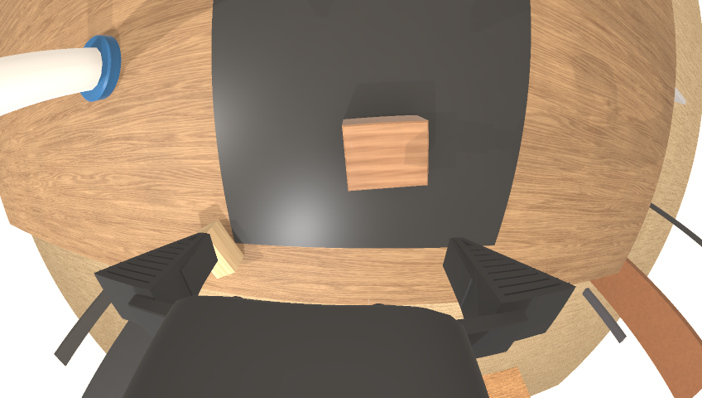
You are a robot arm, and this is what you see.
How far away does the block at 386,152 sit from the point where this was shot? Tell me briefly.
Maybe 21.0 cm.
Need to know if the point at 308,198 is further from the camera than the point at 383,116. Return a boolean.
true
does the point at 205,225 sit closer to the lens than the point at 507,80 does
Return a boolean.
false
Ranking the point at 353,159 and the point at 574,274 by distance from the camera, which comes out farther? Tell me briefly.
The farther one is the point at 574,274.
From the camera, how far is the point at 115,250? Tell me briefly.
Roughly 32.0 cm.
